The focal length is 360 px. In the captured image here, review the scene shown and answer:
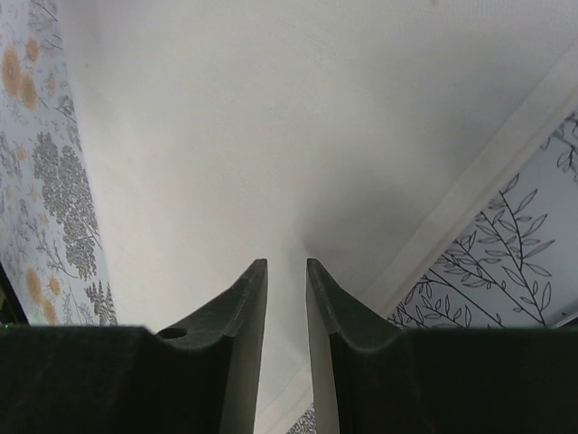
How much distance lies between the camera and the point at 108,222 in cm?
27.3

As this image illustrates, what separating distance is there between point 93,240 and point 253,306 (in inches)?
9.90

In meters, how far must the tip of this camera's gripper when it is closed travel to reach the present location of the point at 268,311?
0.053

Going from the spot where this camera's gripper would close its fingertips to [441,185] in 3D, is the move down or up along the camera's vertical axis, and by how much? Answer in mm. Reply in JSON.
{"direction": "up", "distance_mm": 32}

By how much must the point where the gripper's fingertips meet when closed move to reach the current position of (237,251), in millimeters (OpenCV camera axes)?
(-27, -2, 50)

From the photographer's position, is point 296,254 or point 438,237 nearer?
point 438,237

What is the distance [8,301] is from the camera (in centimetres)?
43.2

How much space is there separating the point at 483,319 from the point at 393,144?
2.97 inches

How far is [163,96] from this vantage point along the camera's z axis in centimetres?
21.5

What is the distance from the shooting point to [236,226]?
19.7cm

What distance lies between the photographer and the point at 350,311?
0.089 metres

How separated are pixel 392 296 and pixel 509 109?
0.082 metres

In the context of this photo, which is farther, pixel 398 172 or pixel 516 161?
pixel 398 172

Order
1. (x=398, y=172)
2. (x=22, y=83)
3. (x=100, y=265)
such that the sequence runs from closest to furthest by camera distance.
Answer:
(x=398, y=172), (x=100, y=265), (x=22, y=83)

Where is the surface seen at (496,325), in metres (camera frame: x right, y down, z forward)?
(0.077, 0.039, 0.130)

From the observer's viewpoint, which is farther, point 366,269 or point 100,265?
point 100,265

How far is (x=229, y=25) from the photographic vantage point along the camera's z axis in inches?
7.06

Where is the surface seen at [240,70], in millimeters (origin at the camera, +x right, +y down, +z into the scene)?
(-25, -76, 179)

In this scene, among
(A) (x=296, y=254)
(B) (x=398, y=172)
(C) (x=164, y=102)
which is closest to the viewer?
(B) (x=398, y=172)

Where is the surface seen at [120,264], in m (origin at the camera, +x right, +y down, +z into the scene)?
(-0.130, 0.033, 0.272)

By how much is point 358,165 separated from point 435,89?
4.1cm

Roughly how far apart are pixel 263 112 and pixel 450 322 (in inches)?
4.97

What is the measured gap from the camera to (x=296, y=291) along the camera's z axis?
180 mm

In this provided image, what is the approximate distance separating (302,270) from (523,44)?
0.408 ft

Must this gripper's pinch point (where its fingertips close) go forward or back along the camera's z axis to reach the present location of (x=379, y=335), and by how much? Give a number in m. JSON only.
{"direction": "back", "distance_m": 0.078}

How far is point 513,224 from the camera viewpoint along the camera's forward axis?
0.123 meters

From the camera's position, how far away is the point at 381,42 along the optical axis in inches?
5.43
